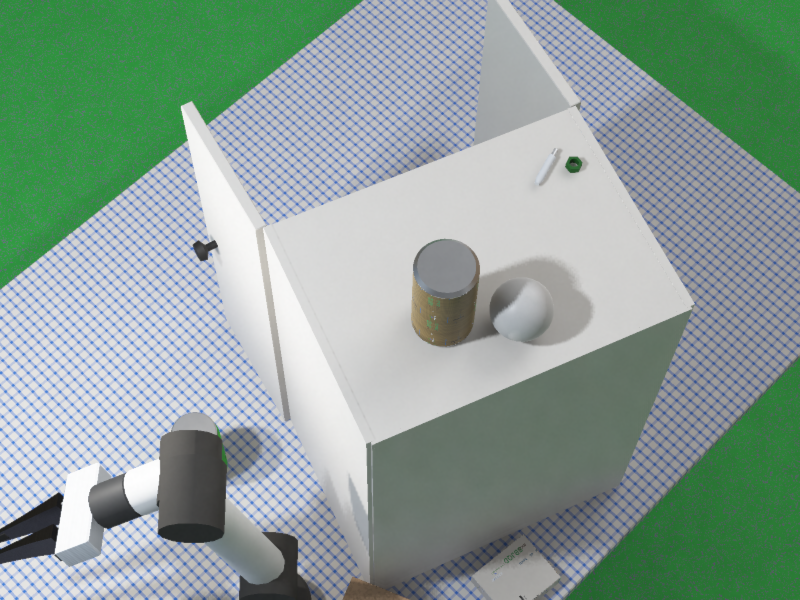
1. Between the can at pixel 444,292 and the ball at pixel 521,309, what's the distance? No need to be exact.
10 cm
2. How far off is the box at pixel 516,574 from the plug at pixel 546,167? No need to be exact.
62 cm
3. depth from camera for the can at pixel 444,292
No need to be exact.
149 cm
